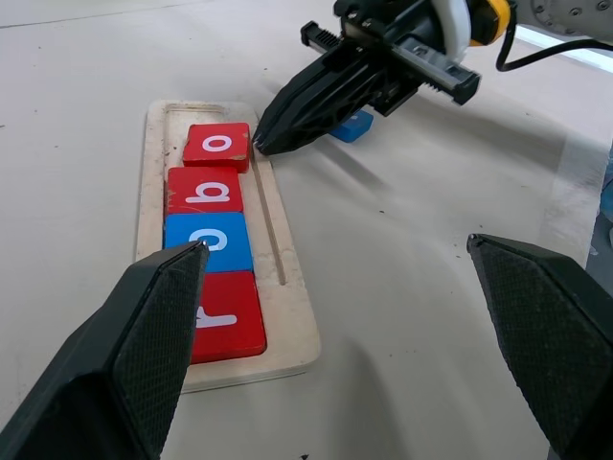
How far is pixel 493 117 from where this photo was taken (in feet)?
0.983

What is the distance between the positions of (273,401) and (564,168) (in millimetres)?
263

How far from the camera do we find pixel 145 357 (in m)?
0.065

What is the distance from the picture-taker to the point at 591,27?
0.207 metres

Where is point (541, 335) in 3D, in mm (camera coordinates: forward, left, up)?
(72, -45, -21)

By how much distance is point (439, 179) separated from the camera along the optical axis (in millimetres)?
223

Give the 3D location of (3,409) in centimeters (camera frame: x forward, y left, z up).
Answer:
(10.2, 8.3, -5.0)

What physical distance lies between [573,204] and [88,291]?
0.268 meters

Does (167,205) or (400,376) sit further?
(167,205)

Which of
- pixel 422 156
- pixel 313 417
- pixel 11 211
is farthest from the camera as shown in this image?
pixel 422 156

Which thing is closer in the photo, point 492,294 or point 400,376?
point 492,294

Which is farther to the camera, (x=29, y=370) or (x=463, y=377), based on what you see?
(x=463, y=377)

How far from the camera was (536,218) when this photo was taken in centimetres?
21.7

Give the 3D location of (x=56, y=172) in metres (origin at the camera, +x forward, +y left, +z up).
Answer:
(0.169, 0.114, 0.026)

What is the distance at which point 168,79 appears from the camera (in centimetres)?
24.5

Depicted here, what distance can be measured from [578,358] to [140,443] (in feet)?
0.247

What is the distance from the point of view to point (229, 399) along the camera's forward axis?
11.5 centimetres

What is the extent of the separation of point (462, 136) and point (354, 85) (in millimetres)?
120

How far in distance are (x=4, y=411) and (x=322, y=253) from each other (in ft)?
0.382

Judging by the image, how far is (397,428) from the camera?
11.9 cm

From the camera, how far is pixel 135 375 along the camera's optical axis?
0.203 ft

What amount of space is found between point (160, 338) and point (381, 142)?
200 millimetres

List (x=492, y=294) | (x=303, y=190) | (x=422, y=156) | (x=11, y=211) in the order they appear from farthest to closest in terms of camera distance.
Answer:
(x=422, y=156), (x=303, y=190), (x=11, y=211), (x=492, y=294)
